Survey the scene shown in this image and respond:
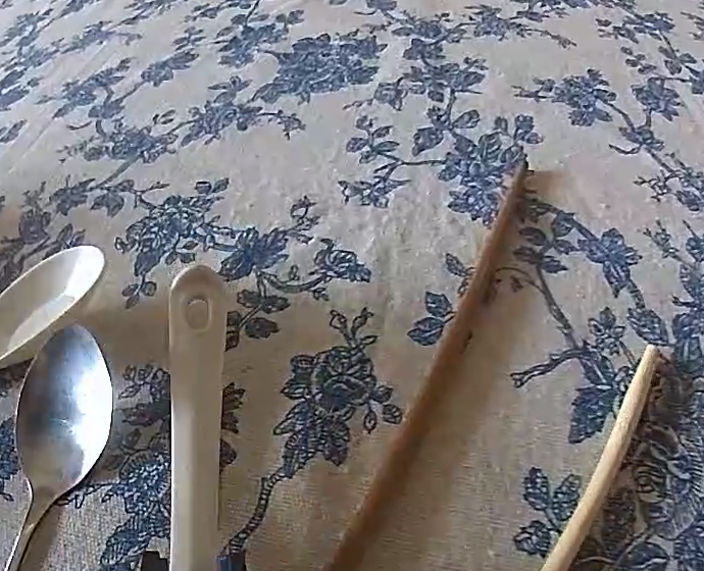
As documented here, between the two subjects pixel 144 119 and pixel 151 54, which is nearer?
pixel 144 119

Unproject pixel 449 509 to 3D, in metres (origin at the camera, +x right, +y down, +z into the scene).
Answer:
(0.023, 0.048, 0.132)

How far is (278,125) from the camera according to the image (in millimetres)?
240

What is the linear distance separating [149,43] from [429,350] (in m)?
0.249

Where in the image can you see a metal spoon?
[62, 415]

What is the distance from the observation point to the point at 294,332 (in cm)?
16.9

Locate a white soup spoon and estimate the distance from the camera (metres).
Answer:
(195, 384), 0.144 metres

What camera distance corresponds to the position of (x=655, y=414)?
14.7 centimetres

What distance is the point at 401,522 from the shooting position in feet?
0.428

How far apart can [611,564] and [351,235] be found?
118mm

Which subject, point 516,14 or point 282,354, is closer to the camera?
point 282,354

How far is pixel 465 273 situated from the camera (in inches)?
7.13

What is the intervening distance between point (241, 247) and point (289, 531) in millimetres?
93

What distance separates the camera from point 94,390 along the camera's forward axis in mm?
147

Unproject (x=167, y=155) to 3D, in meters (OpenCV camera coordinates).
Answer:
(-0.068, -0.052, 0.234)

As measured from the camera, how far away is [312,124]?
0.787 feet

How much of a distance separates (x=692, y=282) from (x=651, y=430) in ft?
0.193

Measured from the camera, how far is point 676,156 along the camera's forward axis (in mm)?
222

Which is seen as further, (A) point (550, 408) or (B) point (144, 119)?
(B) point (144, 119)
